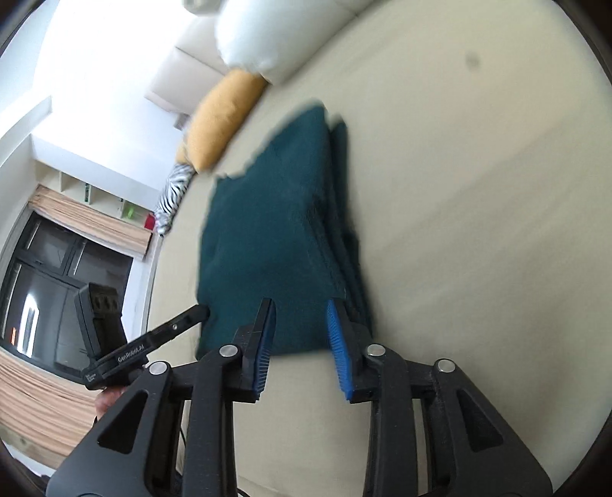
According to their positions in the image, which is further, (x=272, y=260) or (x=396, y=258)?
(x=272, y=260)

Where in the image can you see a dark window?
[57, 287]

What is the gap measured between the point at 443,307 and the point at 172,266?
0.703 m

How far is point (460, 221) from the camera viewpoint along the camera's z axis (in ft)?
0.380

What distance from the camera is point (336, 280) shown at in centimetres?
16.0

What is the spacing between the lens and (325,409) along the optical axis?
5.55 inches

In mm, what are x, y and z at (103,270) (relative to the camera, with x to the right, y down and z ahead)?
(-2409, 287, 2180)

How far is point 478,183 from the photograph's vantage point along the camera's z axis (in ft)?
0.361

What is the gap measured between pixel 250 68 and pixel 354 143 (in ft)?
1.124

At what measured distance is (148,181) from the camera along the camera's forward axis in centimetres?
197.1

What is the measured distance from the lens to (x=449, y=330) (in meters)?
0.103

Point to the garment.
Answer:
[267, 229]

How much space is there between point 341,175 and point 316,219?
6.1 cm

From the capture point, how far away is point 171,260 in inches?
26.20

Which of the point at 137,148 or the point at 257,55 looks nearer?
the point at 257,55

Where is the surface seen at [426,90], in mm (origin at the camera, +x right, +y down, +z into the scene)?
(118, -144, 154)

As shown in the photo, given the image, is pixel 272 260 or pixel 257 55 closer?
pixel 272 260

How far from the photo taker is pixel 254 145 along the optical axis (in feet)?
1.352

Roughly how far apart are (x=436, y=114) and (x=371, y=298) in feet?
0.508
